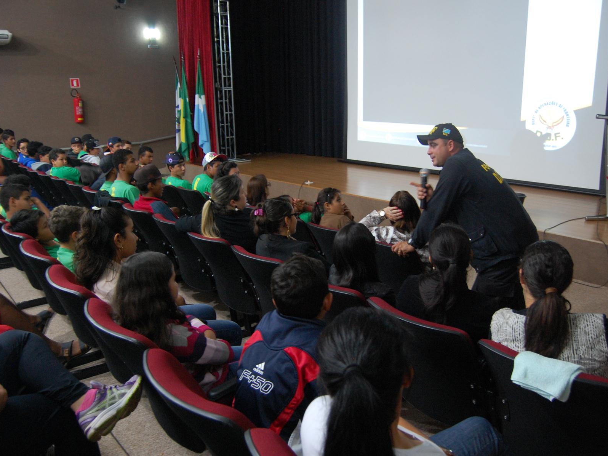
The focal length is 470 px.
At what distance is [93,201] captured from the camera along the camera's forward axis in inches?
175

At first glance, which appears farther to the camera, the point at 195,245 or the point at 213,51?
the point at 213,51

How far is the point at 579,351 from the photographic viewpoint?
1436 millimetres

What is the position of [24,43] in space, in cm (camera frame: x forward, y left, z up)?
(900, 529, 351)

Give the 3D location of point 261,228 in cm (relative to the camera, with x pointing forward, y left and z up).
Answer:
(279, 25, 0)

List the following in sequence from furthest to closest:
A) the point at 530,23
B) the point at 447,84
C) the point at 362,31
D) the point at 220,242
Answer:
the point at 362,31 → the point at 447,84 → the point at 530,23 → the point at 220,242

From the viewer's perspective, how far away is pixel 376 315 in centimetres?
101

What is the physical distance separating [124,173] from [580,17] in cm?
503

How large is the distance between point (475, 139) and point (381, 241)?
4.01 m

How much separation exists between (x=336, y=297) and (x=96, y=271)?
3.83 ft

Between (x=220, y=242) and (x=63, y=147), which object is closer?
(x=220, y=242)

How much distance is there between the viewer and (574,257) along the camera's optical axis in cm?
383

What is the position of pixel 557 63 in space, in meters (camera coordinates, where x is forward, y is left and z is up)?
(5.23, -2.88, 1.86)

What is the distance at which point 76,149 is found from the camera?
25.3ft

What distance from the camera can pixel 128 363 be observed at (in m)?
1.57

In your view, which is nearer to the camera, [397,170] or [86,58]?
[397,170]

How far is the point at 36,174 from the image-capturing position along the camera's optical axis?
5815 millimetres

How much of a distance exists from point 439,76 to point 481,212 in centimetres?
470

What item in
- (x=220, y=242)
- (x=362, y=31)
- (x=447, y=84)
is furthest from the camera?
(x=362, y=31)

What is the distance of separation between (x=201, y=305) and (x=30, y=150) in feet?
20.3

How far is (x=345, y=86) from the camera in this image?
904cm

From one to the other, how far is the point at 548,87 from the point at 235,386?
5.38 meters

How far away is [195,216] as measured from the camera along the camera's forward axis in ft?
10.6
